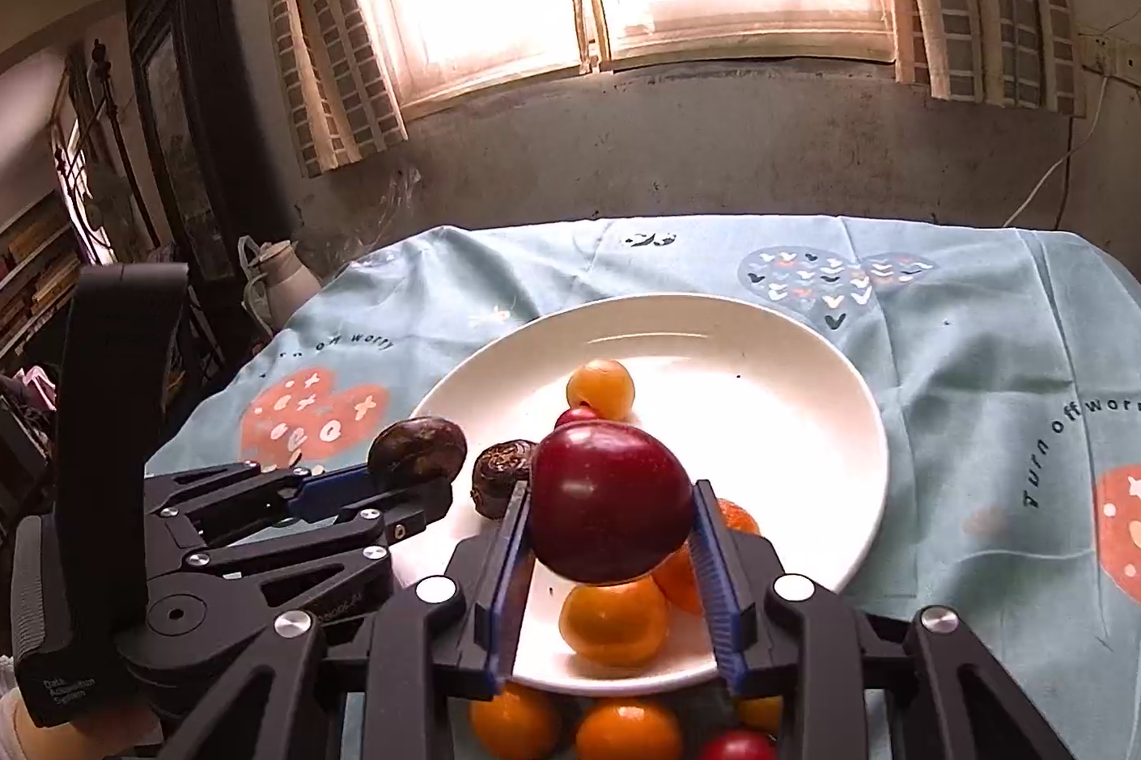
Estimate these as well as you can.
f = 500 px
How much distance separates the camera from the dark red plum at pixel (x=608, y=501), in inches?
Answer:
4.1 in
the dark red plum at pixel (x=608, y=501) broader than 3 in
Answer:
no
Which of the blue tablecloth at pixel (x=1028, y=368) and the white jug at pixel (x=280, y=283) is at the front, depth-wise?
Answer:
the blue tablecloth
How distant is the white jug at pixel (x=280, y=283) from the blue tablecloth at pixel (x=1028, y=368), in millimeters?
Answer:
1129 mm
